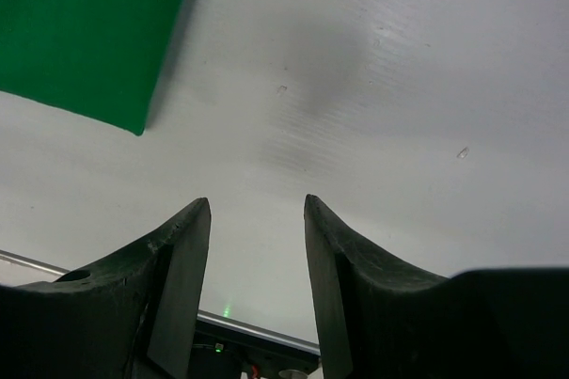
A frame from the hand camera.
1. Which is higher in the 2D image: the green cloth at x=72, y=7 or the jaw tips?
the green cloth at x=72, y=7
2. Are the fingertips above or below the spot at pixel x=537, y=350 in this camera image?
above
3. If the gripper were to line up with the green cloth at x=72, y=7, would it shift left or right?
left
